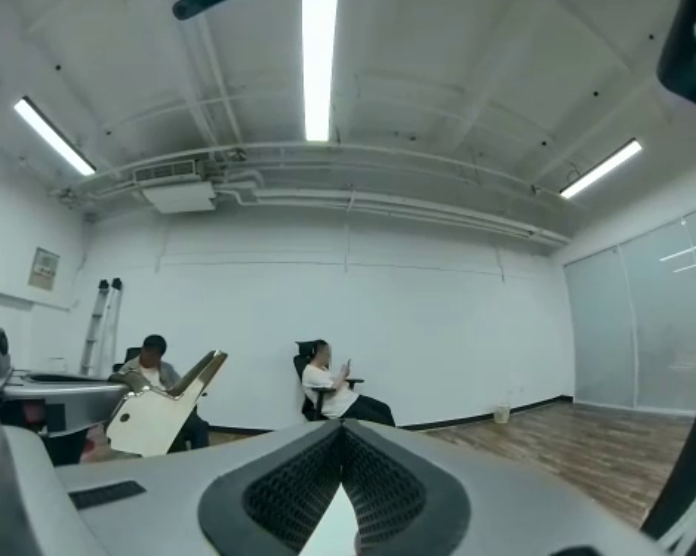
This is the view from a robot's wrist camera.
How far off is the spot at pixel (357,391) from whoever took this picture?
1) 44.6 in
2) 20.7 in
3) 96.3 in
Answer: 3
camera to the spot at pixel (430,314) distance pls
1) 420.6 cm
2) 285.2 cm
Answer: 2
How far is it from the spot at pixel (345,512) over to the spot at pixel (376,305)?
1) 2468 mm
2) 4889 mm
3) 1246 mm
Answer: 1
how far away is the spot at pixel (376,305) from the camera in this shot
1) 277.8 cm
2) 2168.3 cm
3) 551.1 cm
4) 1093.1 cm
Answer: 1
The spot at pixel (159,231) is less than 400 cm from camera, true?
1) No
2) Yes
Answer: 2
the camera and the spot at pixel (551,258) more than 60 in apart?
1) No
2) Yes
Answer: 2
